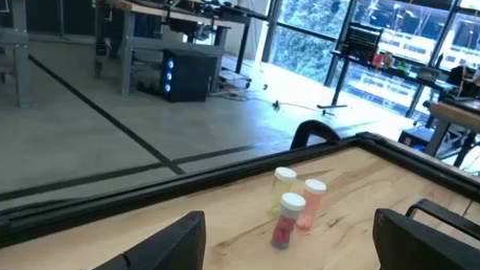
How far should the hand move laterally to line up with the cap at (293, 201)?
0.03 meters right
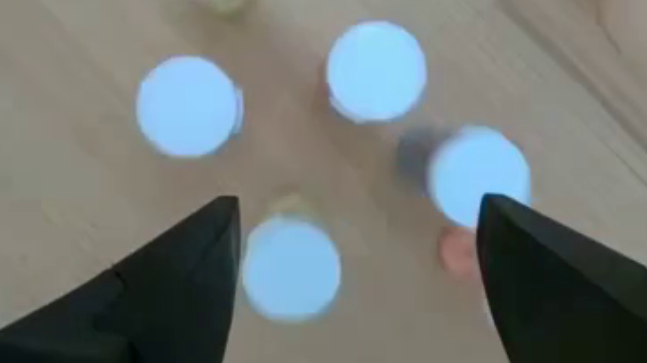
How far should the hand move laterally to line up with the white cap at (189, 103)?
0.04 meters left
